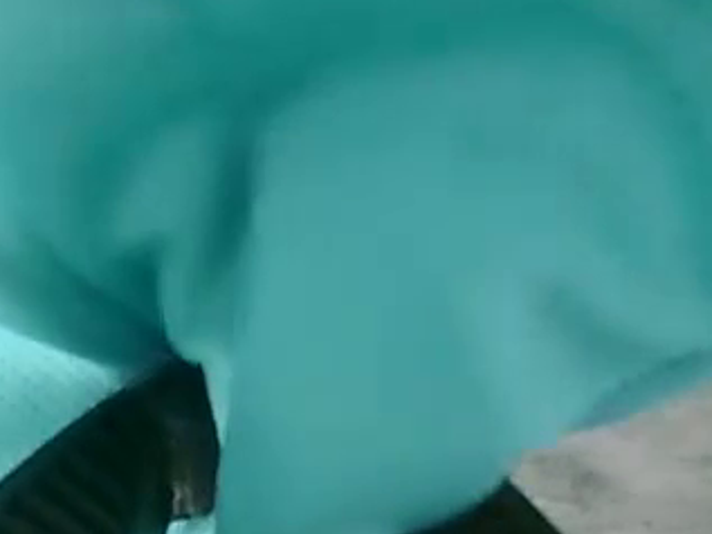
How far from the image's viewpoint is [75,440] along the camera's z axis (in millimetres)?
112

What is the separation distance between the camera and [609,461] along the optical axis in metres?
0.139

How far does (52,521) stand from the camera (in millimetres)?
99

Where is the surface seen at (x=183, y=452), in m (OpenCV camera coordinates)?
(-0.020, 0.021, 0.118)

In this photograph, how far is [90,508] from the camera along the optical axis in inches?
4.04

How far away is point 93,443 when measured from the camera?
11.2 cm

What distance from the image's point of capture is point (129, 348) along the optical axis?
12.7 centimetres

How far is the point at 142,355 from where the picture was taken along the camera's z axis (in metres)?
0.128

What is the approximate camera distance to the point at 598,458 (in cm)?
13.9

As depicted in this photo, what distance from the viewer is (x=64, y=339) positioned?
0.126 m

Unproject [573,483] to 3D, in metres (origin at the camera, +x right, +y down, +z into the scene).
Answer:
(0.029, 0.029, 0.142)
